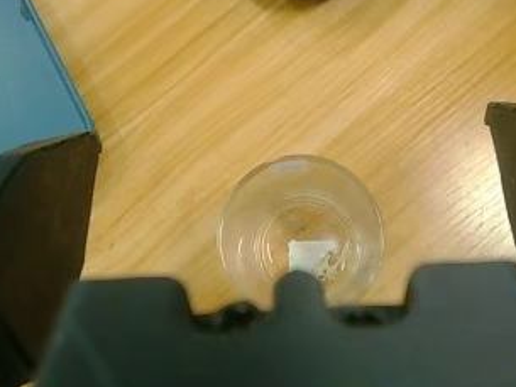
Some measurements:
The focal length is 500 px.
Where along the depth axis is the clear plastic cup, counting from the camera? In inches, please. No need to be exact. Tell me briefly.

Approximately 12 inches.

